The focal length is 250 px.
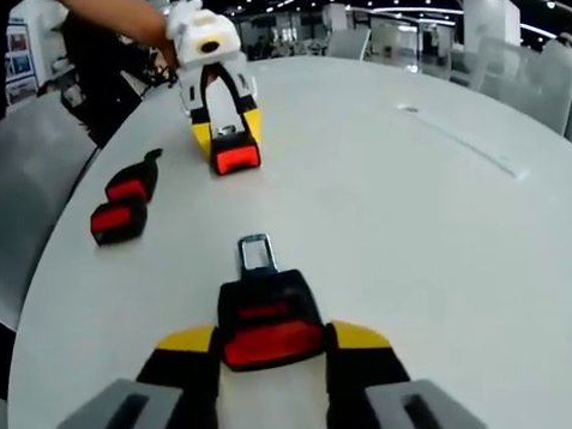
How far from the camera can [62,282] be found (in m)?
0.163

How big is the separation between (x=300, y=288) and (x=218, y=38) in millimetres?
264

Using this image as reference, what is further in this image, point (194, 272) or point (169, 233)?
point (169, 233)

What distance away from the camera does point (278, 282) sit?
130mm

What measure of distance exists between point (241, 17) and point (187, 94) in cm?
686.6

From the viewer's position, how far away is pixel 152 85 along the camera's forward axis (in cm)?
116.3

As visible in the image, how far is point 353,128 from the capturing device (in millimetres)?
366

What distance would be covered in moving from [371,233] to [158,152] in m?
0.325

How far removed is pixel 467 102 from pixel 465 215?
2.016ft

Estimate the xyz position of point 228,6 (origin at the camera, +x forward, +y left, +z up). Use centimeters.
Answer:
(475.6, 132.6, 534.5)

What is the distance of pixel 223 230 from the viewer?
20.7 cm

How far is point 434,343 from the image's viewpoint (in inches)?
4.59

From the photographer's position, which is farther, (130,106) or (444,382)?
(130,106)

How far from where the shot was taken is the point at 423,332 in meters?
0.123

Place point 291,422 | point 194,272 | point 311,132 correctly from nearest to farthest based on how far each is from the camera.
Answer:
point 291,422 → point 194,272 → point 311,132

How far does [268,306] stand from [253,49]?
6.822 m

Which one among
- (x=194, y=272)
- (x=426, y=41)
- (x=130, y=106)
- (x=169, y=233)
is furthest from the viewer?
(x=426, y=41)

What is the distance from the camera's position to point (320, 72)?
866mm

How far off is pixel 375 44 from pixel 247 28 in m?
3.205

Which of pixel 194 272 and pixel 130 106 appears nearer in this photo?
pixel 194 272

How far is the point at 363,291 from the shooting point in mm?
152

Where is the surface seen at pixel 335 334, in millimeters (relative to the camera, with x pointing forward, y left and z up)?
(98, -22, -51)

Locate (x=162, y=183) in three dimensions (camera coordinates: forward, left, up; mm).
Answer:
(280, 148, 38)
